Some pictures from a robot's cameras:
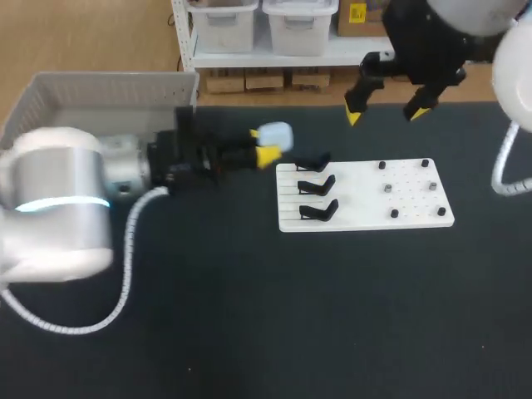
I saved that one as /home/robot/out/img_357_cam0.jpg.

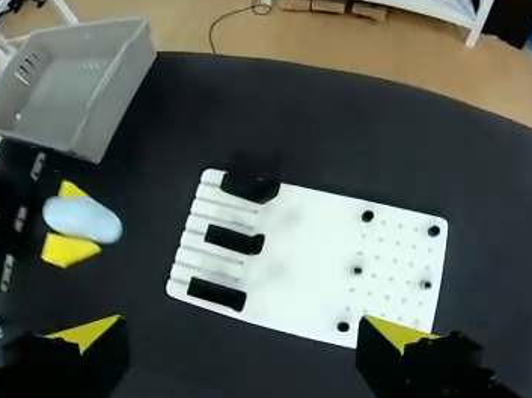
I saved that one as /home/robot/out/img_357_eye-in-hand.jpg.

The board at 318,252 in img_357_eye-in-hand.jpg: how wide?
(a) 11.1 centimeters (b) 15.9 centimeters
b
